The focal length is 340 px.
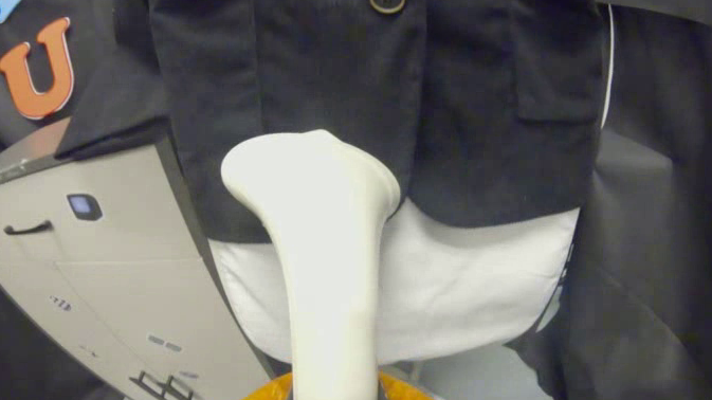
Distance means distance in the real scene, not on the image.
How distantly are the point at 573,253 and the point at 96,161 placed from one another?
3.514ft

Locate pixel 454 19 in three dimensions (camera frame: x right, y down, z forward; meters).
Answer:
(0.070, -0.150, 0.203)

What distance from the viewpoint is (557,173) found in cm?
25.8

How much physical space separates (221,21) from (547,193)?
29.4 cm

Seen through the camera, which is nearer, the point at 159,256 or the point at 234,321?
the point at 159,256

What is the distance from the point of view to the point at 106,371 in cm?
50.5

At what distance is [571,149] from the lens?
9.93 inches

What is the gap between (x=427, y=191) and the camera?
0.833ft

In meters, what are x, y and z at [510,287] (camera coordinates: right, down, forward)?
(0.151, 0.093, 0.297)

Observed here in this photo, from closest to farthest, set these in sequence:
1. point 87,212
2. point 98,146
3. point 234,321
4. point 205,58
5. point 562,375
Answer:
1. point 205,58
2. point 98,146
3. point 87,212
4. point 234,321
5. point 562,375

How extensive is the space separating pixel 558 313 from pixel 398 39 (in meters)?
1.11

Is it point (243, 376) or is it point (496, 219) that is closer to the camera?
point (496, 219)

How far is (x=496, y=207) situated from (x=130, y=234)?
34.5cm

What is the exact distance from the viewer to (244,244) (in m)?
0.24

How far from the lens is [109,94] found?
9.12 inches

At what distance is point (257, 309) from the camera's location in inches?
10.42

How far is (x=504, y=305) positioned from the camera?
0.31 m

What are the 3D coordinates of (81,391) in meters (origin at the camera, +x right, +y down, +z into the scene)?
(-0.861, 0.645, 0.619)

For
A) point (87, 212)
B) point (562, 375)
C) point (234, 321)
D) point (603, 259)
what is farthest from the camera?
point (562, 375)

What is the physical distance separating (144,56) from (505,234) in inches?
14.94

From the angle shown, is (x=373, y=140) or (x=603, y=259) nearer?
(x=373, y=140)

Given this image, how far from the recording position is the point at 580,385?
71.7cm

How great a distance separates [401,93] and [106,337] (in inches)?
23.38
